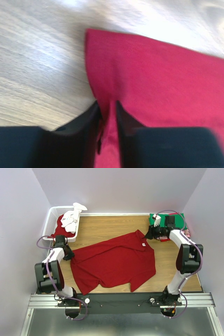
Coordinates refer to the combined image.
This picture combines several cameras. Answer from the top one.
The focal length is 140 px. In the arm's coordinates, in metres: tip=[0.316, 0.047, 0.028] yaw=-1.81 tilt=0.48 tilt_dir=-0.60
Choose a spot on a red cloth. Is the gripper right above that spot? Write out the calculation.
Red cloth: pixel (157, 80)
Going straight down, the gripper lands at: (106, 100)
Error right in the picture ≈ 0.060 m
Error up in the picture ≈ 0.018 m
Picture right, in the arm's axes = (cos(yaw), sin(yaw)) = (cos(-1.81), sin(-1.81)) = (-0.237, -0.972)
Picture up, in the arm's axes = (-sin(yaw), cos(yaw)) = (0.972, -0.237)
Move = error right × picture right + error up × picture up = 0.060 × (-0.237, -0.972) + 0.018 × (0.972, -0.237) = (0.003, -0.063) m
New position = tip + move = (0.316, 0.047) + (0.003, -0.063) = (0.319, -0.016) m
Distance to move = √(0.003² + (-0.063)²) = 0.063 m
Lined up (within 0.02 m)? 0.063 ≥ 0.02, so no
